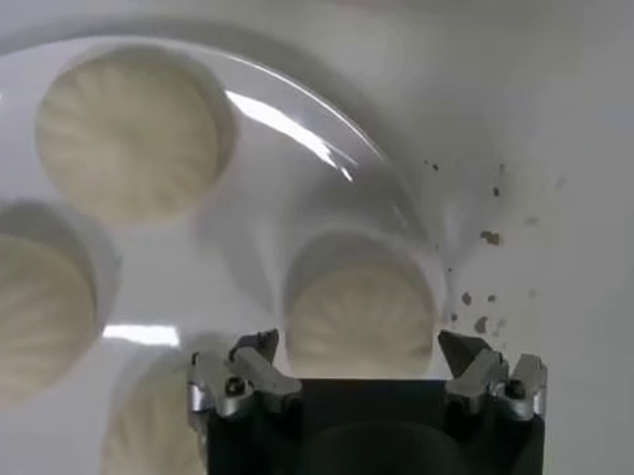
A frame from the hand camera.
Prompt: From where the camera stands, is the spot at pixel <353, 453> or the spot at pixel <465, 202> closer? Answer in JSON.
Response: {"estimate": "spot at pixel <353, 453>"}

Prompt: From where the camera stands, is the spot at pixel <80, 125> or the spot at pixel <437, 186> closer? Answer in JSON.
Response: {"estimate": "spot at pixel <80, 125>"}

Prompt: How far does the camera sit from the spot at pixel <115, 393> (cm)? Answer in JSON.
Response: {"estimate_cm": 23.3}

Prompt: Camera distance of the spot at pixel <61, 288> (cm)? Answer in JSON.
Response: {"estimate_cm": 21.8}

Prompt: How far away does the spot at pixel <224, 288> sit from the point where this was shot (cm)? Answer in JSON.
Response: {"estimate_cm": 24.1}

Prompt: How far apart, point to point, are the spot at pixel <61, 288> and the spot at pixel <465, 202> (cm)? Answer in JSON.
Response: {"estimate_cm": 23.2}

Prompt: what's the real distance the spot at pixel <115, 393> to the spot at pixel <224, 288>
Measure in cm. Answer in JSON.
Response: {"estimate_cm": 8.0}

